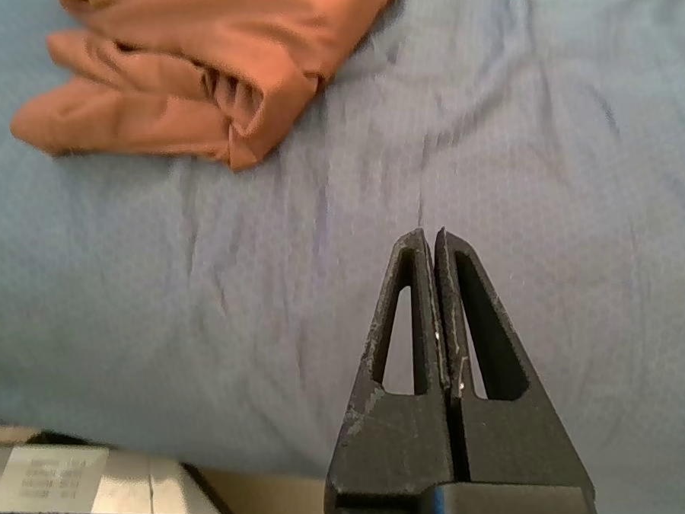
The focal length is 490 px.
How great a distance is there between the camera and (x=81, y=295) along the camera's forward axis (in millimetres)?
237

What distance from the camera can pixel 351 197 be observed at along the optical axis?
0.25 m

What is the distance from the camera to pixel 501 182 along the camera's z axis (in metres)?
0.25

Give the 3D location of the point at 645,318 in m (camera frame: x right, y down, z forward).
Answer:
(0.142, 0.029, 0.214)

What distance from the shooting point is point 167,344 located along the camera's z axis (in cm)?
23.0

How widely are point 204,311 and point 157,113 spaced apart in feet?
0.37

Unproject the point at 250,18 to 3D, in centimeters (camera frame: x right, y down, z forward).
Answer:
(-4.9, -12.9, 26.8)

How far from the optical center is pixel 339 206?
0.815ft

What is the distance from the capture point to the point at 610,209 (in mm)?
238

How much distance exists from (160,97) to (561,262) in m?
0.23

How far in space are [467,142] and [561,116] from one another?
2.34 inches

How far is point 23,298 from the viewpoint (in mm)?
241

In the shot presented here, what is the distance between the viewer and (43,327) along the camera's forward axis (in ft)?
0.81

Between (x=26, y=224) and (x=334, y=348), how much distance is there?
0.16 m
